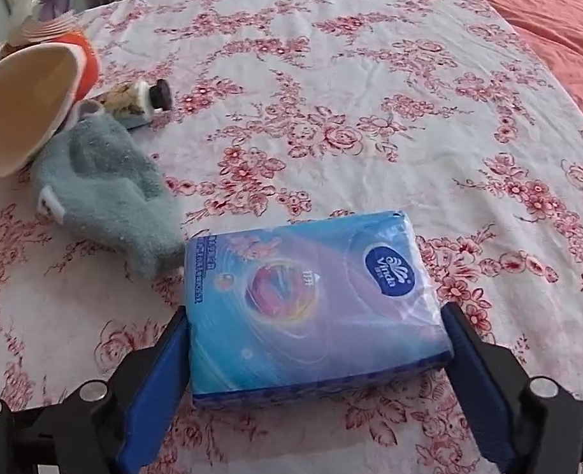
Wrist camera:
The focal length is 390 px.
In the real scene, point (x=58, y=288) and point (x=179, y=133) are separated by 9.6 cm, point to point.
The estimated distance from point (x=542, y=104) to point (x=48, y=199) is 25.3 cm.
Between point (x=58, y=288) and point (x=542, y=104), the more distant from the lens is point (x=542, y=104).
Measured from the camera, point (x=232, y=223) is 15.4 cm away.
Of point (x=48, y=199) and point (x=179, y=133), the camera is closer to point (x=48, y=199).
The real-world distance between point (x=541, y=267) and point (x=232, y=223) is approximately 12.3 cm.
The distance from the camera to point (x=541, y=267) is 12.9 cm.
